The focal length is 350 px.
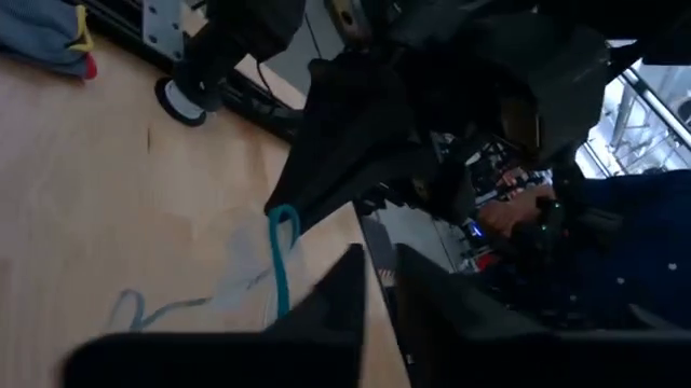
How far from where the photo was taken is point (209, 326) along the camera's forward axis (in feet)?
1.01

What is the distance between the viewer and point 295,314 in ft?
0.21

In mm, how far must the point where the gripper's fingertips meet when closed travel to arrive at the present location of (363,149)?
67

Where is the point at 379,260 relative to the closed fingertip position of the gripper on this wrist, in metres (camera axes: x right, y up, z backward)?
(0.052, -0.104, -0.574)

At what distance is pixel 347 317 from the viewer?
0.06 m

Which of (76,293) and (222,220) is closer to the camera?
(76,293)

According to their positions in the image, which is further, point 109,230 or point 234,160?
point 234,160

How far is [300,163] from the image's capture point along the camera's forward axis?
0.540ft

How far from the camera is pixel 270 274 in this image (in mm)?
404

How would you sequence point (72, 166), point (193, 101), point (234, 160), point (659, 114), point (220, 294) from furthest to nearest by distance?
point (659, 114)
point (234, 160)
point (193, 101)
point (220, 294)
point (72, 166)

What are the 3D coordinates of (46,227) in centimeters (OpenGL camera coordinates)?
(-20.8, -2.1, -23.9)

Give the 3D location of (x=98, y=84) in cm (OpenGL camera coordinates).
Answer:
(-23.8, 10.8, -33.1)

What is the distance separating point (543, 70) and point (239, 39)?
0.35 m

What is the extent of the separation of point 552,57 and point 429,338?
0.13m

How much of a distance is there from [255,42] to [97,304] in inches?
11.81

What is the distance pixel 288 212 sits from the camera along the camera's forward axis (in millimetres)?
160

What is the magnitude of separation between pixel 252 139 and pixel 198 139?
10.5 cm

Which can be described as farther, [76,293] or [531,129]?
[76,293]

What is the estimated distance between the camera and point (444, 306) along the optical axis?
66 mm

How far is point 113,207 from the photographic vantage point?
28.5 cm

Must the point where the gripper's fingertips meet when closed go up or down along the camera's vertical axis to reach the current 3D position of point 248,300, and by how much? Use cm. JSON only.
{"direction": "down", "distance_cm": 8.7}

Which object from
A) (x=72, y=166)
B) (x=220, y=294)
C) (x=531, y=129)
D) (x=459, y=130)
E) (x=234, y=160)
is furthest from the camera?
(x=234, y=160)

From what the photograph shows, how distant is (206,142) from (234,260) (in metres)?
0.15

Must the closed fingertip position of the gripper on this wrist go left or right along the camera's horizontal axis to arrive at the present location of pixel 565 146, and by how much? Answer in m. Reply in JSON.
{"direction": "right", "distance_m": 0.087}

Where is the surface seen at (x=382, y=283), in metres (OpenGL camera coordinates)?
(0.064, -0.159, -0.640)

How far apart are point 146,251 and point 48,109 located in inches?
5.44

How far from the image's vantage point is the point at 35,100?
0.898ft
